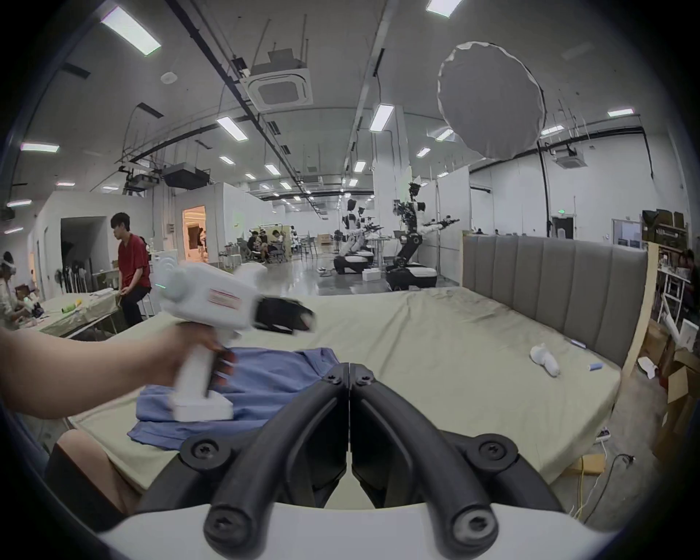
Query: The surface at (x=360, y=240) from the surface at (x=323, y=101), distance?
Result: 15.9 feet
Query: What is the direct line distance between the surface at (x=291, y=275) and the surface at (x=439, y=113)?
Result: 23.9 feet
Query: how far the surface at (x=234, y=250) from the surface at (x=445, y=113)
Result: 22.9 feet
Query: Okay, the surface at (x=360, y=240) versus the surface at (x=439, y=113): which one's closer to the camera?
Result: The surface at (x=360, y=240)
Query: Which one is deeper in the image, the surface at (x=234, y=250) or the surface at (x=323, y=101)?
Result: The surface at (x=234, y=250)
Query: What depth would a depth sensor at the camera report for the surface at (x=445, y=113)?
Result: 3.7 feet
Query: Looking at this photo, what's the depth of the surface at (x=291, y=275)?
Result: 15.2 feet
